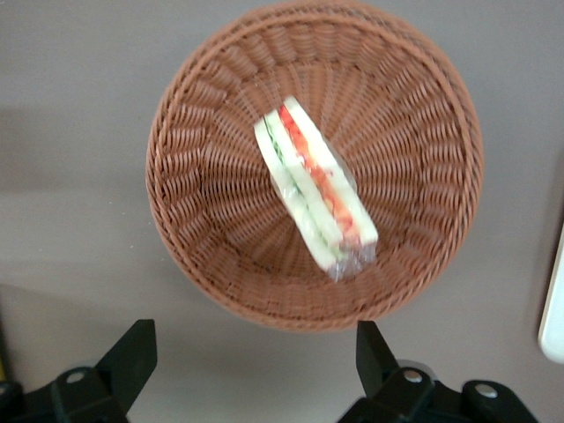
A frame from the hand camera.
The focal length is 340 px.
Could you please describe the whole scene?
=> A round, brown woven basket sits on a plain grey surface, with what looks like a wrapped sandwich with white, red and green layers inside it. Black gripper fingers show at the bottom of the view, and part of a white object is visible at the right edge.
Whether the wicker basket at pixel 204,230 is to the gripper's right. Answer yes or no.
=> No.
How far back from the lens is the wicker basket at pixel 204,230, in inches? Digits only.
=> 13.6
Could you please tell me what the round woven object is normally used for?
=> Holding or carrying items.
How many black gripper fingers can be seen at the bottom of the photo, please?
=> There are two black gripper fingers.
